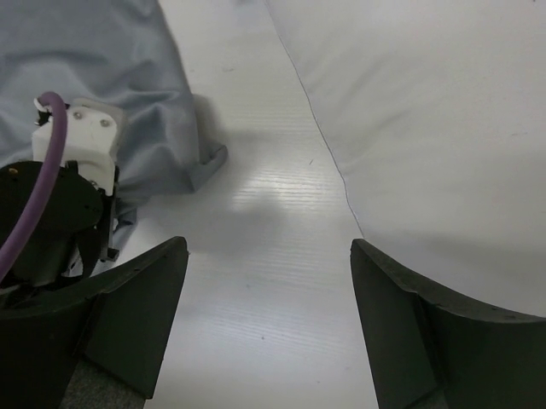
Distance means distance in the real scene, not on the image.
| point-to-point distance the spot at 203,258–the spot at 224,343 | 4.1 inches |
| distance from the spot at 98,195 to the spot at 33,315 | 6.6 inches |
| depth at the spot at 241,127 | 15.3 inches |
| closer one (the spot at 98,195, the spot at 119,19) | The spot at 98,195 |
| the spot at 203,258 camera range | 15.9 inches |
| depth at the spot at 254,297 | 15.2 inches |
